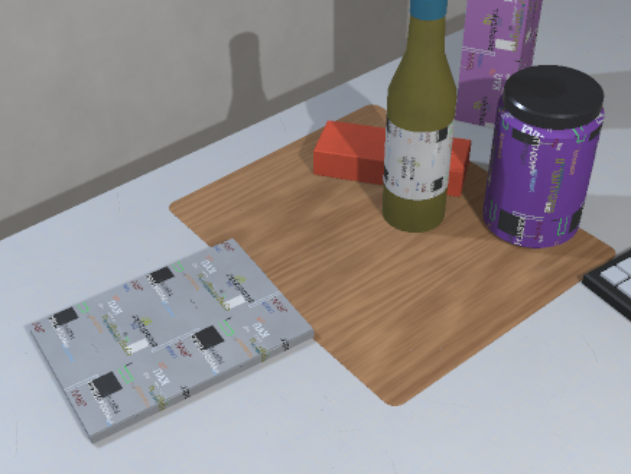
depth from camera for the book at [166, 337]
Roughly is fine.
Answer:
Roughly 779mm.
Estimate the distance between the camera and the jar at [542, 155]. Roughly is fine.
Answer:
About 796mm.
Estimate the distance between the camera and the bottle at [420, 119]. Roughly is fine.
Answer:
Somewhere near 804mm.
distance from the bottle at [420, 119] to the box at [501, 9]? Roughly is fine.
Answer:
194mm or so.
What is the distance between the camera and the box at [501, 9]? Roughly is fine.
Answer:
Maybe 925mm.
Which has the larger distance to the camera, the spot at pixel [495, 62] or the spot at pixel [621, 307]?
Answer:
The spot at pixel [495, 62], I'd say.
If you measured straight from the jar at [542, 155] to the spot at pixel [272, 289] with a ruler, what would you get? Roughly is fine.
Answer:
About 256mm.
